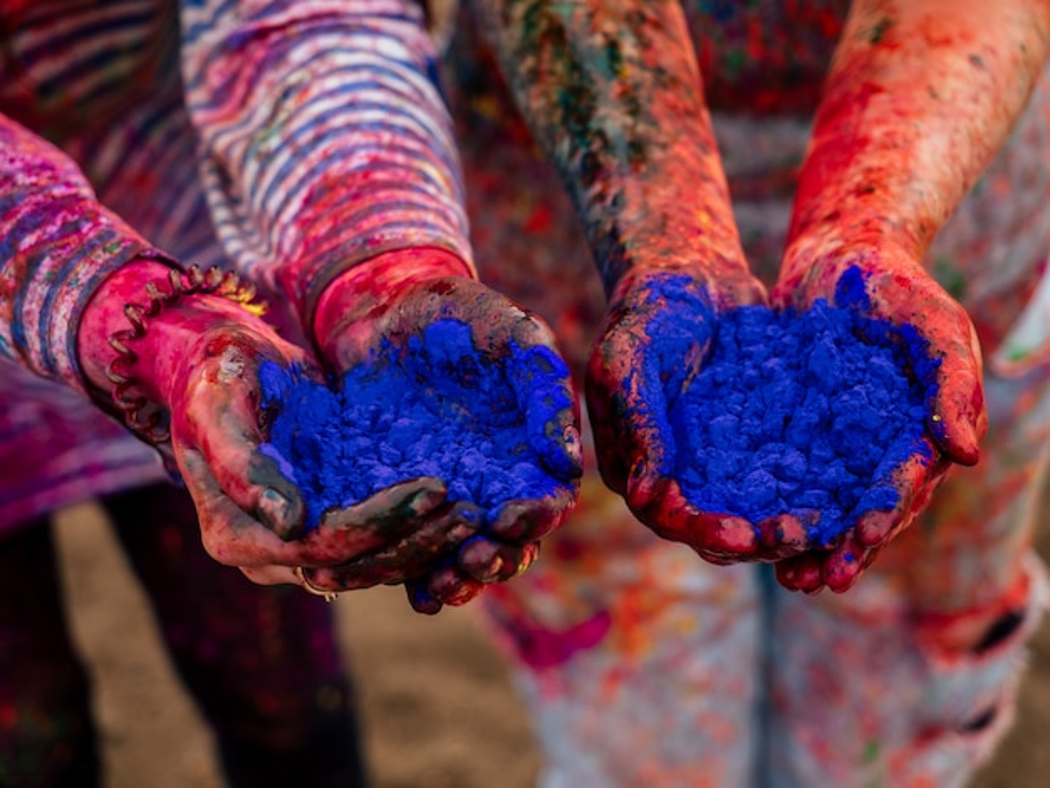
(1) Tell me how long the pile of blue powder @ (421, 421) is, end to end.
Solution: 4.7 inches
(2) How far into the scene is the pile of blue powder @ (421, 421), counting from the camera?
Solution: 27.1 inches
